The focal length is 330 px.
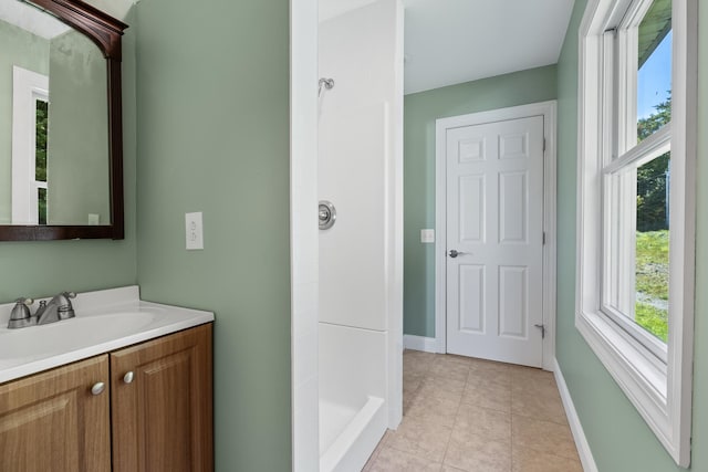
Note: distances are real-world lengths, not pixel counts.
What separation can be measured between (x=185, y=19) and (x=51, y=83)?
501mm

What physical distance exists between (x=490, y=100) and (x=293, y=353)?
2684 mm

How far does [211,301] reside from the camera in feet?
3.74

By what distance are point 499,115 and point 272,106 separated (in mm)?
2316

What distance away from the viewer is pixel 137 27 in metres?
1.31

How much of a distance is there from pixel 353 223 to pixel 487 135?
5.39 ft

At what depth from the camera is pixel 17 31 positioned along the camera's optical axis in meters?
1.04

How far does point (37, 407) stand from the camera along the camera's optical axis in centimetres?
72

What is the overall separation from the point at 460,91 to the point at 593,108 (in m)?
1.46

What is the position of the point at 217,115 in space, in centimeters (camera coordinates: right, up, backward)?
(-46, 41, -111)

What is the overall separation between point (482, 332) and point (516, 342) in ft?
0.85

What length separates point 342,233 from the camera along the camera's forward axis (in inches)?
74.3

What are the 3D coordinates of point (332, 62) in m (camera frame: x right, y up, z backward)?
(-0.13, 1.02, -1.92)

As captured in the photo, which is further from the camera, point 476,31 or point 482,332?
point 482,332

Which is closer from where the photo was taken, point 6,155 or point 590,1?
point 6,155

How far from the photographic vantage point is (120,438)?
2.84 ft

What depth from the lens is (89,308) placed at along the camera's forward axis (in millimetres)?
1187

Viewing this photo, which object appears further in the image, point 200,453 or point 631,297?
point 631,297

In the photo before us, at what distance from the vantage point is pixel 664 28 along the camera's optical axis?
1.05m

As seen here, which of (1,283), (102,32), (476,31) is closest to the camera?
(1,283)

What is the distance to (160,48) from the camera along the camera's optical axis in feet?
4.06

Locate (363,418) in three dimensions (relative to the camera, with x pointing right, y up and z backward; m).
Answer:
(0.05, -0.89, -1.59)

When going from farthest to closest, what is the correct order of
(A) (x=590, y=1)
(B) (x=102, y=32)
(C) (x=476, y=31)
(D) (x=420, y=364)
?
1. (D) (x=420, y=364)
2. (C) (x=476, y=31)
3. (A) (x=590, y=1)
4. (B) (x=102, y=32)
